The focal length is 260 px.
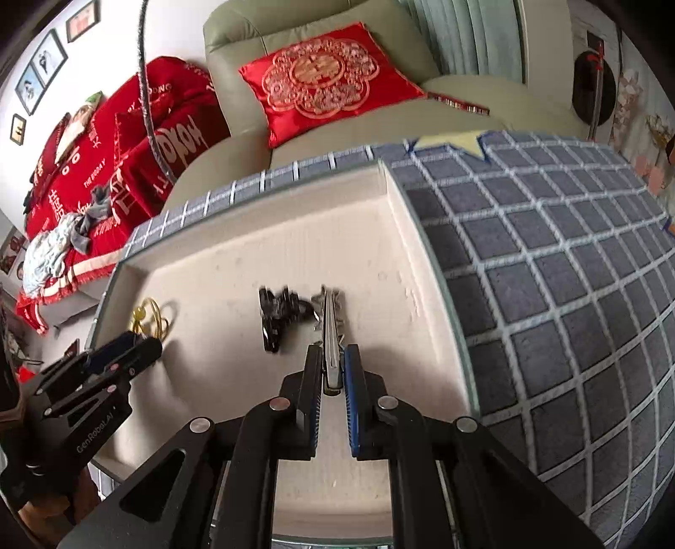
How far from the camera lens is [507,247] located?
5.52 inches

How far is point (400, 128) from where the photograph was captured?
0.414m

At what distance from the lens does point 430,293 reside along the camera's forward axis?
124 millimetres

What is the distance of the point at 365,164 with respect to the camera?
16.9 cm

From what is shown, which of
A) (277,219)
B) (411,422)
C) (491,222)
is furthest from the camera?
(277,219)

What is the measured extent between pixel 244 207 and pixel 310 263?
73 mm

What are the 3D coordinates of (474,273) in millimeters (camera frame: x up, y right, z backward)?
(9, 87, -139)

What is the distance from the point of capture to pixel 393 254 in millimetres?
161

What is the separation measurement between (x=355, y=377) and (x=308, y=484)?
0.070 m

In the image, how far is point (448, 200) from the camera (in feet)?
0.573

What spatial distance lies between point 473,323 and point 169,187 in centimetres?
78.5

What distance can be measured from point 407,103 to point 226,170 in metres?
0.436

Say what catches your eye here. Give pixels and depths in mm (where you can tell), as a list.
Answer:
- clip (276, 315): 140 mm
- slim silver hairpin (331, 334): 135 mm
- cord (152, 317)

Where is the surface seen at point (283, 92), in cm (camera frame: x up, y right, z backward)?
(49.9, -12.0, -51.8)

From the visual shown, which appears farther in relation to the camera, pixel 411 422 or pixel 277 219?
pixel 277 219

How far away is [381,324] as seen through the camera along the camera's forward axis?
0.139 m

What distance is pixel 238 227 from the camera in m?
0.204

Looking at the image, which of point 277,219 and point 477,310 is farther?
point 277,219
